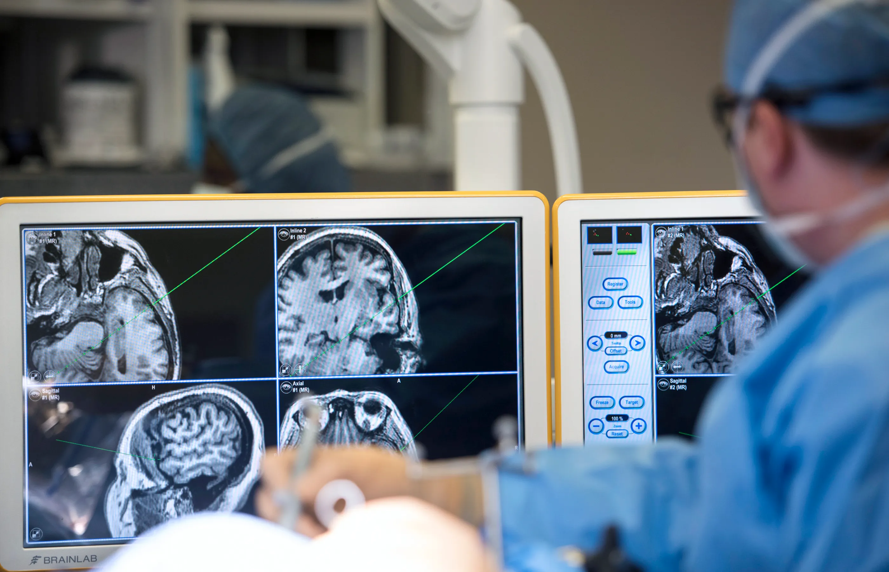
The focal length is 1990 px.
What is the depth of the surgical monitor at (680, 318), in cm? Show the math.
Opposite edges: (554, 275), (807, 275)
Actual size ~ 29.5 cm
Apparent size = 807 - 554 = 253 px
Distance = focal length * actual size / apparent size = 1990 * 29.5 / 253 = 232.0 cm
